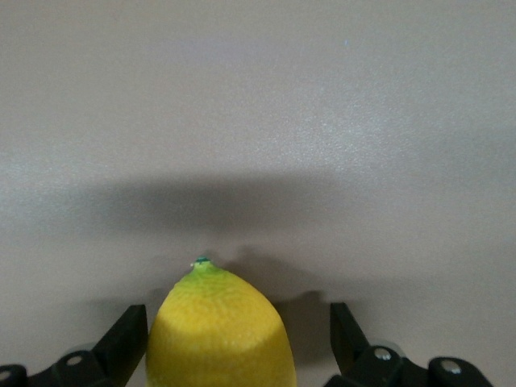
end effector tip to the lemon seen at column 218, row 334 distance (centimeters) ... 4.8
